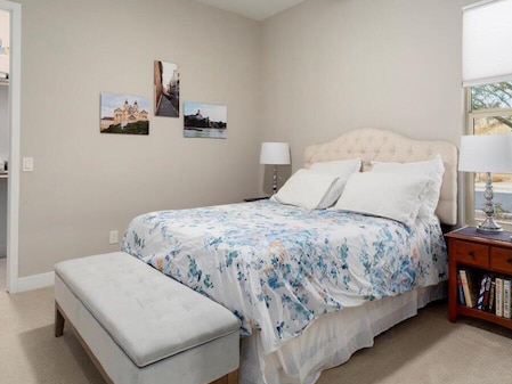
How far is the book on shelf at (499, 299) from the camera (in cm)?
231.2
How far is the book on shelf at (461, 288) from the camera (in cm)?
250.0
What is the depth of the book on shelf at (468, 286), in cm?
246.7
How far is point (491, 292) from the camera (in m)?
2.367
